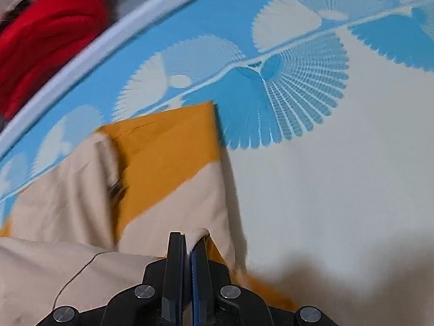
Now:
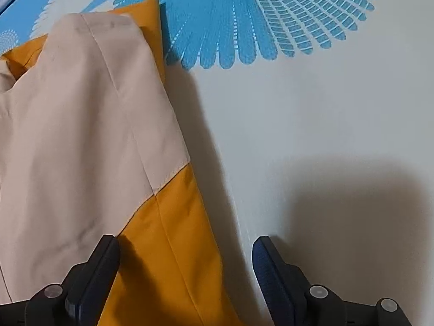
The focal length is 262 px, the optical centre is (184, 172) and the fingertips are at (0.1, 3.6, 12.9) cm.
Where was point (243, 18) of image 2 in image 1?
[263, 115]
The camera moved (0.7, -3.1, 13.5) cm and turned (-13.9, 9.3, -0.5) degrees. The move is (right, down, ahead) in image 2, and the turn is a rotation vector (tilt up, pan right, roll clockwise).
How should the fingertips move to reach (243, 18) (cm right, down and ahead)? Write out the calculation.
Same point in image 1: (263, 115)
Lens distortion: too large to triangulate
Depth by eye ~ 16.5 cm
Right of the camera ~ 4.4 cm
Down from the camera ~ -11.3 cm
From the fingertips = (right, down, depth) - fingertips = (4.4, -11.3, 16.5) - (0.1, 3.6, 12.9) = (4.3, -14.9, 3.6) cm
Between the fingers? no
